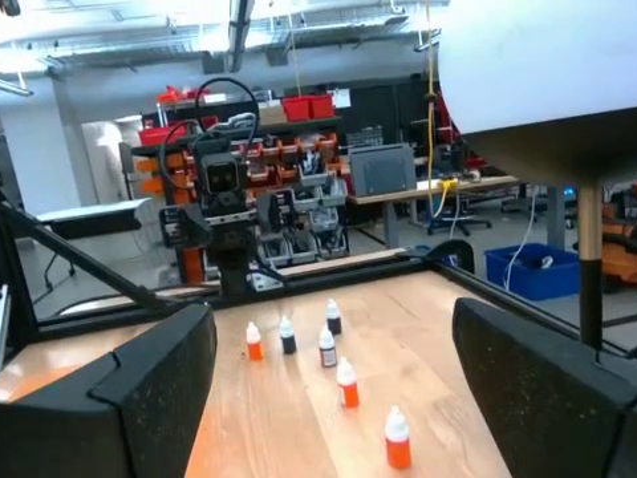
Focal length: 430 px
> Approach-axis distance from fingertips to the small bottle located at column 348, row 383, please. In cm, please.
Looks like 25.7 cm.
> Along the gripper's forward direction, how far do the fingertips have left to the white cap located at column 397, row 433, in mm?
167 mm along the approach axis.
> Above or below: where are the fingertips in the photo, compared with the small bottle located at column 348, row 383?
In the photo, the fingertips are above the small bottle located at column 348, row 383.
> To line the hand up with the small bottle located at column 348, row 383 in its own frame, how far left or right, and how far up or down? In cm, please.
Go 4.2 cm right and 22.9 cm down.
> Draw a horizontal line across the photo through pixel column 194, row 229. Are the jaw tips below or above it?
In the photo, the jaw tips are below pixel column 194, row 229.
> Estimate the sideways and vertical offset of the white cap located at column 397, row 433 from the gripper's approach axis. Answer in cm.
Go 6.9 cm right and 20.5 cm down.
